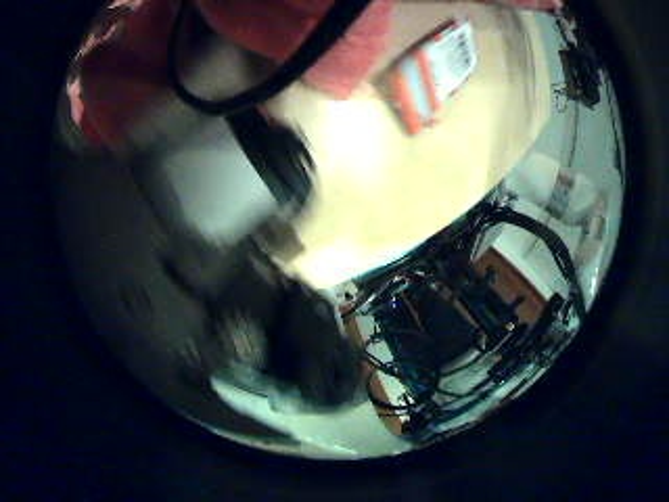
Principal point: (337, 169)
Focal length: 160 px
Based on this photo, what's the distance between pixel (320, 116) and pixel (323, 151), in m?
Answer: 0.016 meters
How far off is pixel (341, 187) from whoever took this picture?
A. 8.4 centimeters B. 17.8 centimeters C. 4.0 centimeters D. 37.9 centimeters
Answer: A
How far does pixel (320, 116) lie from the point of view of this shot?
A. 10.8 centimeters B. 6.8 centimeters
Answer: B
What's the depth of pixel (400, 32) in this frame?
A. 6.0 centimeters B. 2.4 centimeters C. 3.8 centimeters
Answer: A
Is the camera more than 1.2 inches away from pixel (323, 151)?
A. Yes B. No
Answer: A
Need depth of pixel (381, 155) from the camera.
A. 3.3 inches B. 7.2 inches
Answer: A
